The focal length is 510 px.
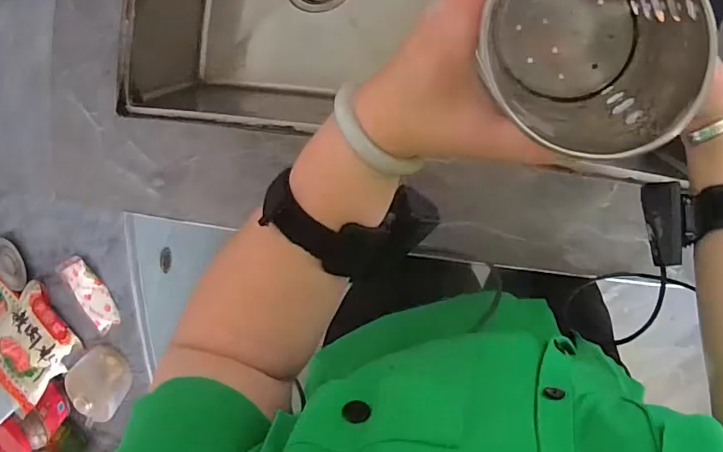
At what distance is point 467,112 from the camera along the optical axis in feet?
0.72

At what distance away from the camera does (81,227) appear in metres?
0.62

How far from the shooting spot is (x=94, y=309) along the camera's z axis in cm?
65.5

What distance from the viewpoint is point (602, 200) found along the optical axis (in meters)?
0.50

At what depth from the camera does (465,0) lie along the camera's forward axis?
19.3 cm

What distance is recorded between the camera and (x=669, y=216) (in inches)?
13.50

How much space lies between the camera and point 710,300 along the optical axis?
0.32m
